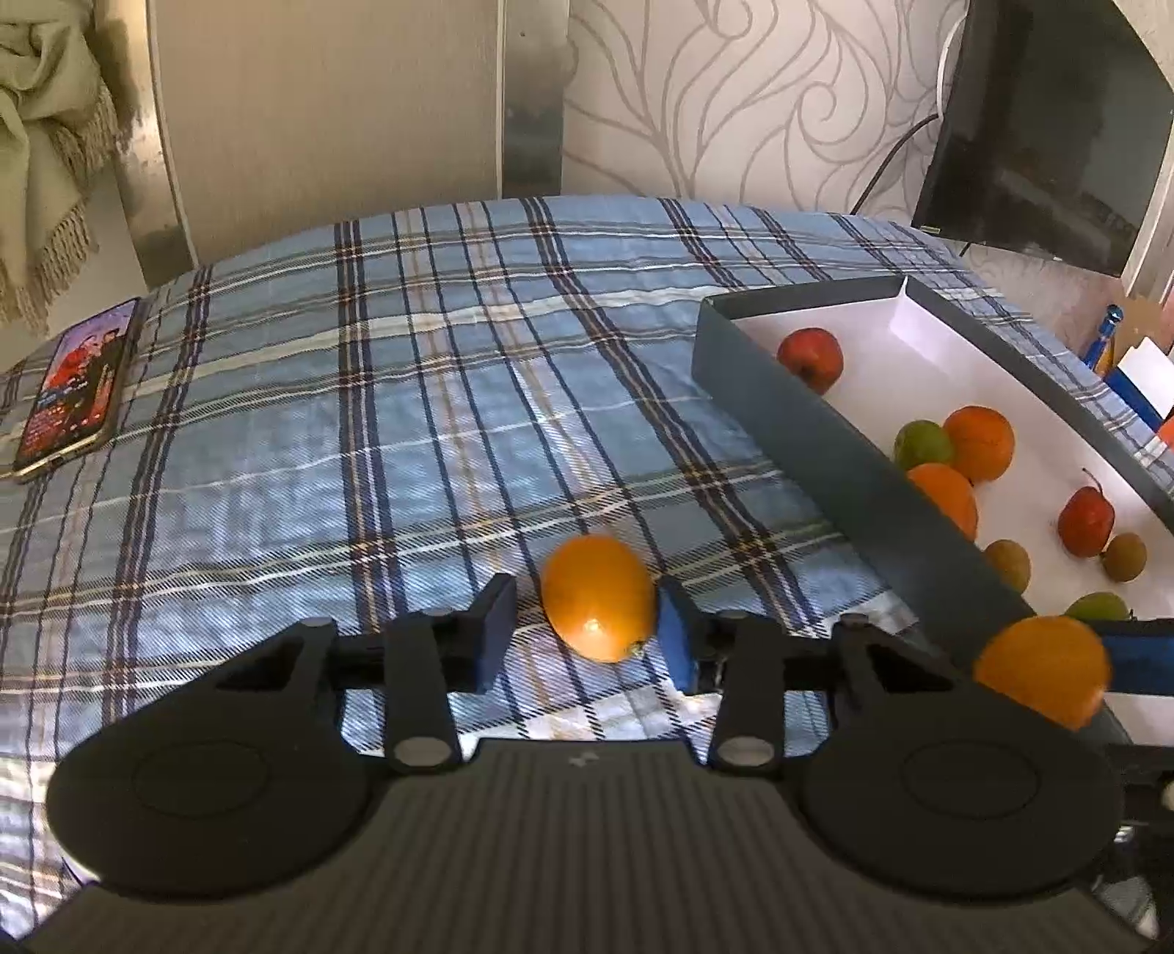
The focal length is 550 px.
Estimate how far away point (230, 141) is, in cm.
31.7
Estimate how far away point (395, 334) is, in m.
0.268
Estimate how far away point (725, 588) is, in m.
0.176
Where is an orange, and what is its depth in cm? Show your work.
Location: (596, 588)
Opposite edges: (555, 549), (641, 643)
Size in pixels = √((641 - 555)² + (643 - 549)²) = 127 px
Actual size ≈ 3.7 cm
Distance from the camera = focal length × actual size / size in pixels = 550 × 3.7 / 127 = 16.0 cm
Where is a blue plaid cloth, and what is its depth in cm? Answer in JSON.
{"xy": [365, 419], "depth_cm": 22.4}
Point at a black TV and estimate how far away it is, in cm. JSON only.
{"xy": [1009, 160], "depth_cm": 49.7}
